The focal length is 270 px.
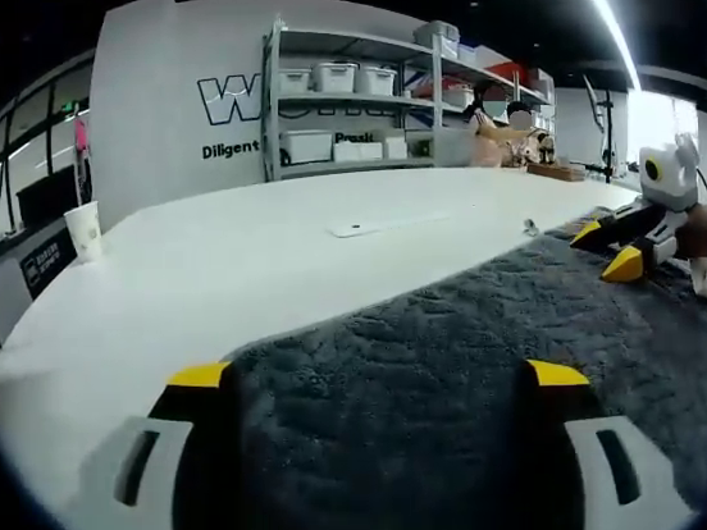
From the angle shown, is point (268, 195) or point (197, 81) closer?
point (268, 195)

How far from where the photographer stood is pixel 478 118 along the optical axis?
51.70 inches

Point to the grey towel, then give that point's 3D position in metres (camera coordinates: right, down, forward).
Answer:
(473, 364), at (0.056, 0.048, 0.114)

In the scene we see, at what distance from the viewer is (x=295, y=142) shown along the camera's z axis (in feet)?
6.508

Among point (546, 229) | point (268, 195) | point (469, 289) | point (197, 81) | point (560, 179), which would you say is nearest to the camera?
point (469, 289)

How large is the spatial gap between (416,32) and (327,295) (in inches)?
129.45

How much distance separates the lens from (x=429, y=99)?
243.7cm

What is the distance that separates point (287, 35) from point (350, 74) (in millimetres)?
617

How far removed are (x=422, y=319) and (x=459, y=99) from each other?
314.0cm

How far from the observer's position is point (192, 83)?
5.456 ft

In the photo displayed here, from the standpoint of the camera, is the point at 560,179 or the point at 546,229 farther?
the point at 560,179

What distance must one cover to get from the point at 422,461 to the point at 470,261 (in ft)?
0.607

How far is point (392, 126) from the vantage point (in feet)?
8.887

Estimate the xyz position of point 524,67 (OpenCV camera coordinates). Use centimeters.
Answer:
(320.9, -376.3, 334.5)

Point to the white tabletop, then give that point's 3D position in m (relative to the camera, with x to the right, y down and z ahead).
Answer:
(218, 263), at (-0.137, 0.000, 0.250)

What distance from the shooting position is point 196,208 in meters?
0.525

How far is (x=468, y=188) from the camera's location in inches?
22.48

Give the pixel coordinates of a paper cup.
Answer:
(86,231)

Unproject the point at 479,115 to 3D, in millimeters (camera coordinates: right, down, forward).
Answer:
(737, -881, 1301)

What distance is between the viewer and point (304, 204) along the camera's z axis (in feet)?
1.530
